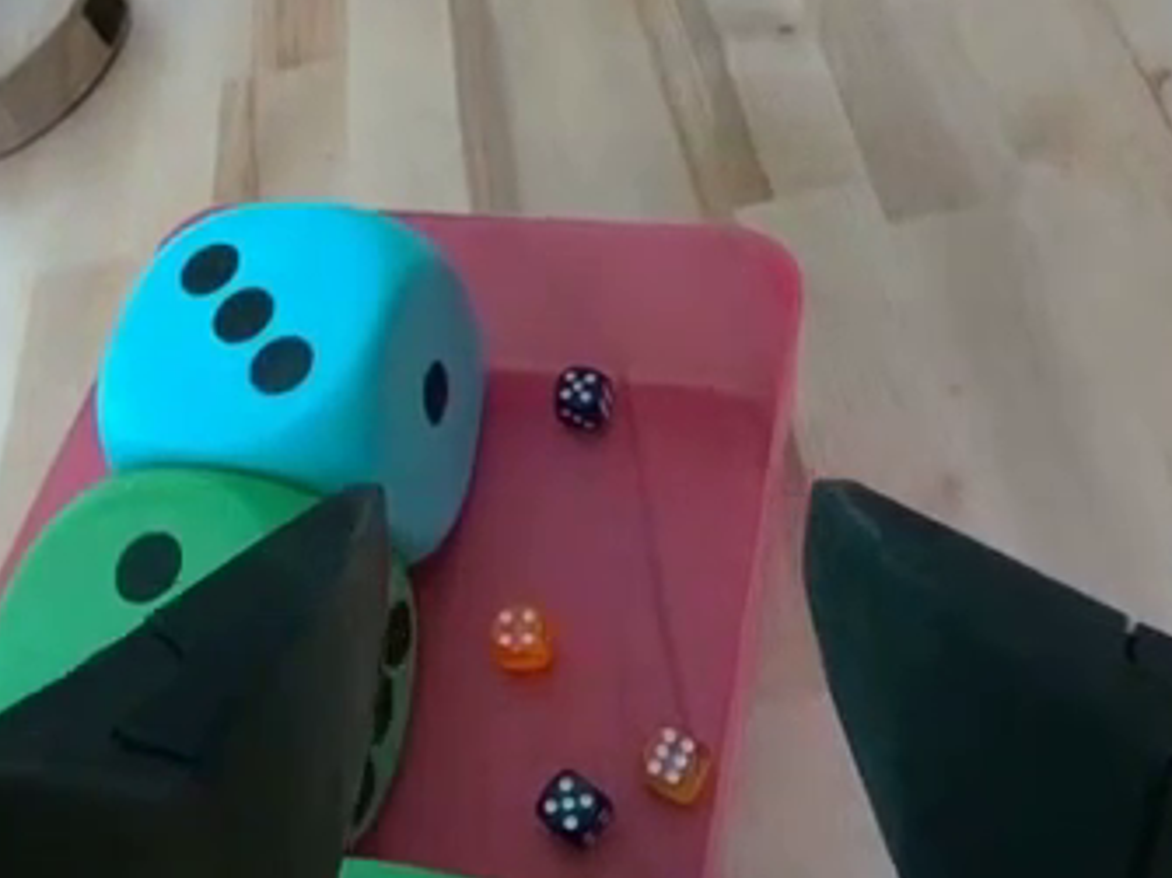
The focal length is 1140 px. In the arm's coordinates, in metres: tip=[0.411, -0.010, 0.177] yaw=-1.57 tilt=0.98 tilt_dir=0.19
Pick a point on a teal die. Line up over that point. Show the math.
Teal die: at (292, 369)
Going straight down, the gripper lands at: (772, 860)
Error right in the image ≈ -0.094 m
Error up in the image ≈ 0.102 m
Image right, in the arm's axes = (cos(yaw), sin(yaw)) = (cos(-1.57), sin(-1.57)) = (0.001, -1.000)
Image up, in the arm's axes = (-sin(yaw), cos(yaw)) = (1.000, 0.001)
Move = error right × image right + error up × image up = -0.094 × (0.001, -1.000) + 0.102 × (1.000, 0.001) = (0.102, 0.094) m
New position = tip + move = (0.411, -0.010) + (0.102, 0.094) = (0.513, 0.084) m
Length of the move = √(0.102² + 0.094²) = 0.139 m
Lined up before moving (within 0.02 m)? 0.139 ≥ 0.02, so no
